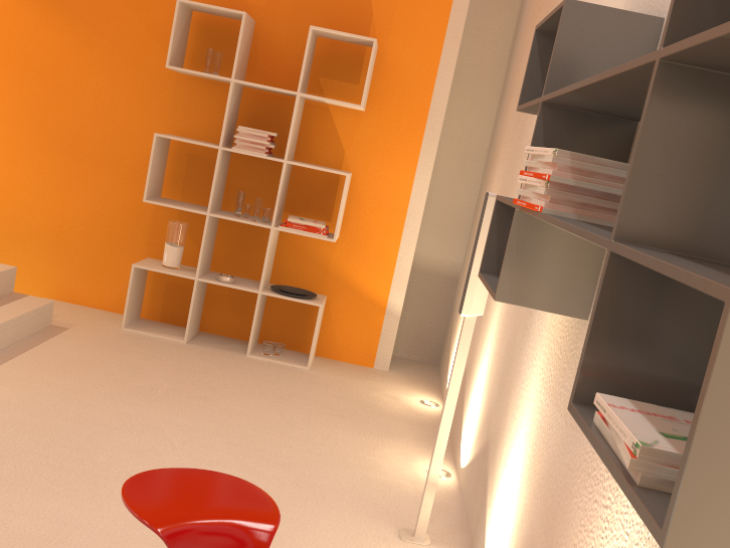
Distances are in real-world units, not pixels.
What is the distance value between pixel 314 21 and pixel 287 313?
1844 millimetres

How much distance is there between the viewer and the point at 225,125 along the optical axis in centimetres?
525

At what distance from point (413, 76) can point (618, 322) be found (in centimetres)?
443

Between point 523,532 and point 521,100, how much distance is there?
130 cm

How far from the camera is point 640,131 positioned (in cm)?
129

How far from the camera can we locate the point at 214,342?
5.61 metres

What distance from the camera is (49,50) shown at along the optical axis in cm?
562

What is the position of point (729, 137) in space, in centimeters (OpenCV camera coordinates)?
(52, -19, 128)

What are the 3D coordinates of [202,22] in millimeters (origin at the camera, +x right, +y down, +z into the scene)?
(-1013, -1566, 5563)

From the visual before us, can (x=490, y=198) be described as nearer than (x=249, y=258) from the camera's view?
Yes

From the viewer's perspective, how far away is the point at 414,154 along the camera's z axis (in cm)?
563

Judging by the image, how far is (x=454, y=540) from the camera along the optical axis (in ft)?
11.1

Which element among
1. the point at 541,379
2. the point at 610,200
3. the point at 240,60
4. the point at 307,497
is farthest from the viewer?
the point at 240,60

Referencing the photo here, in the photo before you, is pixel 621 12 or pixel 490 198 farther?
pixel 490 198

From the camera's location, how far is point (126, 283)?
228 inches

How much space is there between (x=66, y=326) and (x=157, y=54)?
1.78 metres

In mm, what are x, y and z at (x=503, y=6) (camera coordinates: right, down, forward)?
(917, -1775, 5972)

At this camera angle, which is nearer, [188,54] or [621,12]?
[621,12]

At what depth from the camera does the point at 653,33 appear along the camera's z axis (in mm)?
2269

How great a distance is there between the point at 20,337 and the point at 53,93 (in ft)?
5.72

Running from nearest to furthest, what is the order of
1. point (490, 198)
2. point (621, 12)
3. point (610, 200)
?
point (610, 200)
point (621, 12)
point (490, 198)

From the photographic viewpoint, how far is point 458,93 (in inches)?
238

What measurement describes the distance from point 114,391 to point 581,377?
3.33 metres
